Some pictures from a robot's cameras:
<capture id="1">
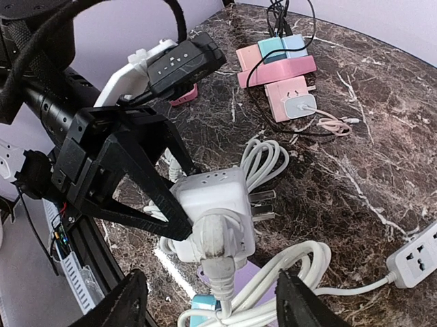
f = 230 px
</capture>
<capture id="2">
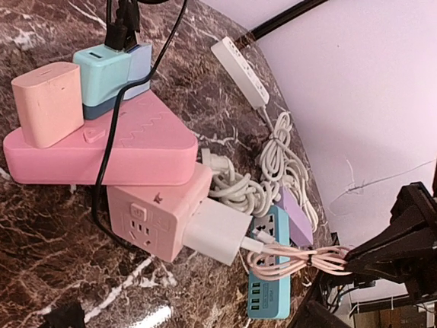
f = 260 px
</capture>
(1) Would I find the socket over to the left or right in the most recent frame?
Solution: left
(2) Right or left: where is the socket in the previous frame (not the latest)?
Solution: right
